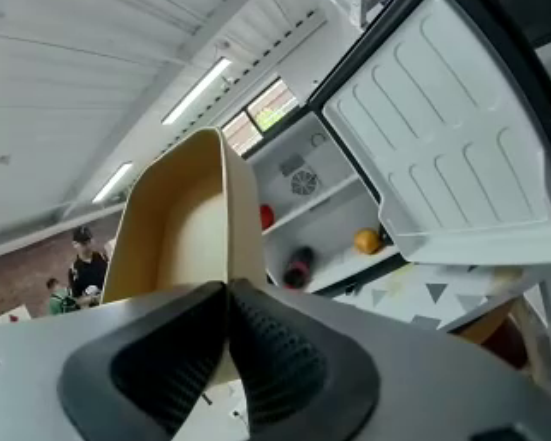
How far is the container located at x=178, y=219 from where the picture was taken? A rough figure will do.
Maybe 19cm.

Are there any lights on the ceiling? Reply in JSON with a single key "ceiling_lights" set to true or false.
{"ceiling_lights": true}

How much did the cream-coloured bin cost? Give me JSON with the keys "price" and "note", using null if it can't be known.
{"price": null, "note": "The photo doesn't show what the bin cost, so I can't tell."}

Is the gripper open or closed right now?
The gripper looks closed or nearly so, with its fingertips together at the edge of the cream-coloured bin.

So how far away from us is the point at x=81, y=76 in this picture? A rough figure will do.
Roughly 162cm.

